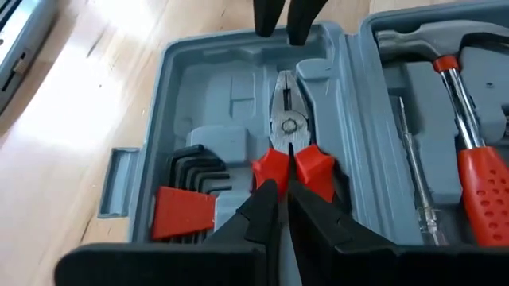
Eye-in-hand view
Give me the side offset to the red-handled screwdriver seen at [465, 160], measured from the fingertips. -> 0.094 m right.
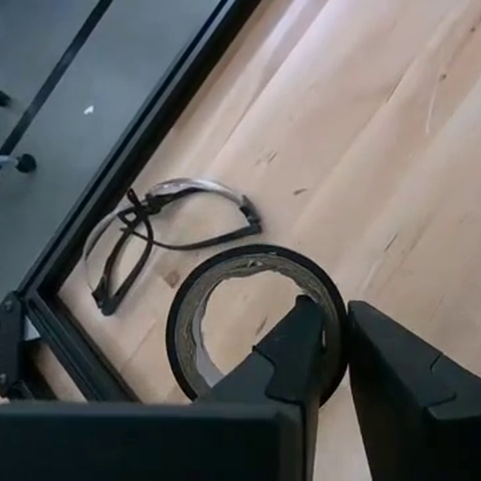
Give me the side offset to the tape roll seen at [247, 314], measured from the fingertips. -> 0.040 m left.
